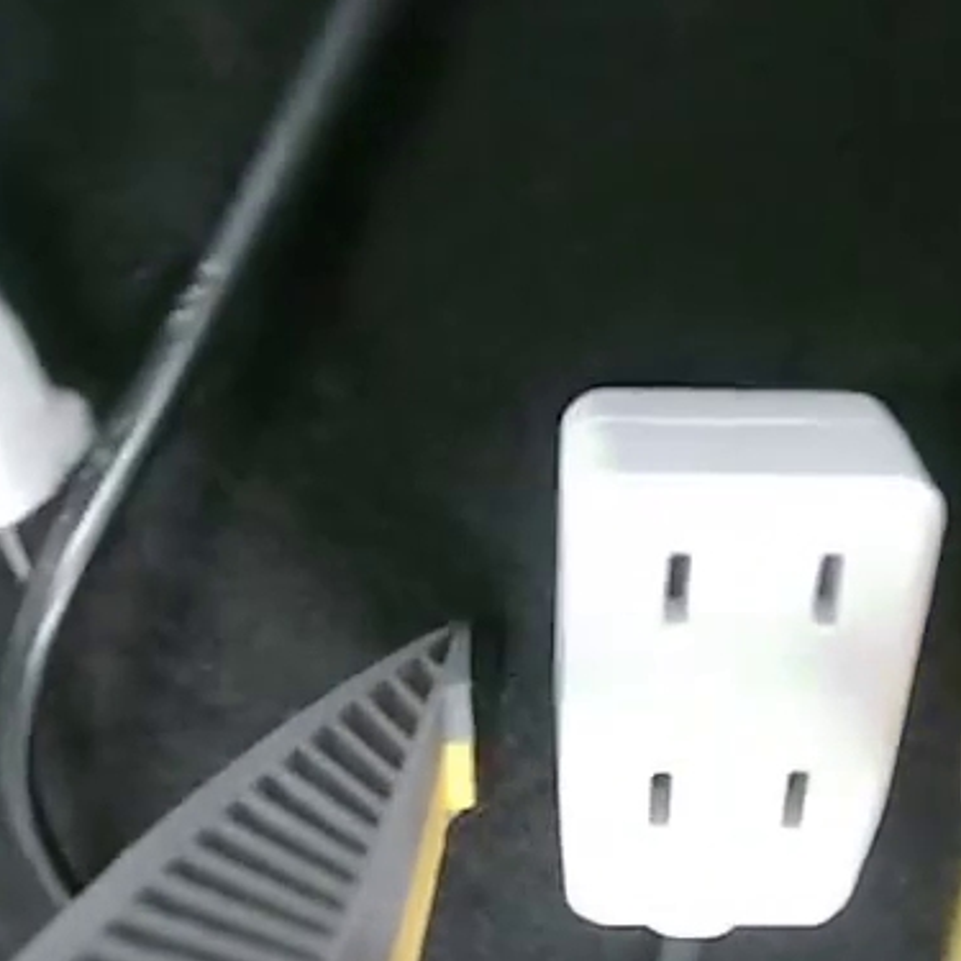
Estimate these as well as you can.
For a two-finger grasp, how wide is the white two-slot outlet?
Approx. 0.030 m
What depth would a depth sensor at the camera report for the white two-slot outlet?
Approx. 0.094 m
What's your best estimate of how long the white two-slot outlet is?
Approx. 0.050 m
